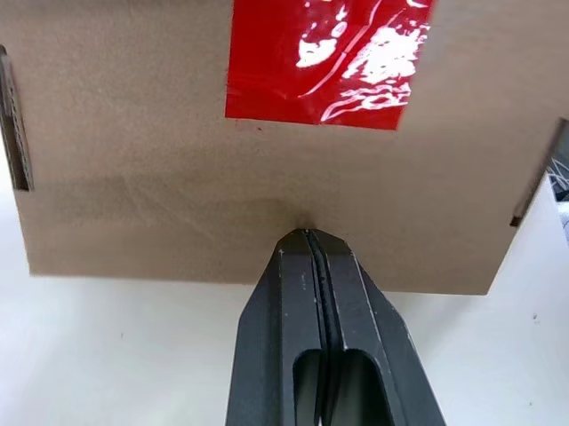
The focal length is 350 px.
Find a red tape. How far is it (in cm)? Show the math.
Location: (324, 61)
Endpoints: (229, 51), (414, 65)
Size in the image = sqrt((414 - 229)^2 + (65 - 51)^2) = 186 px
Real size ≈ 4.3 cm
Distance = focal length * real size / size in the image = 350 * 4.3 / 186 = 8.1 cm
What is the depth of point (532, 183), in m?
0.094
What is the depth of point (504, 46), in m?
0.080
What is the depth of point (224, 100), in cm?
8.3
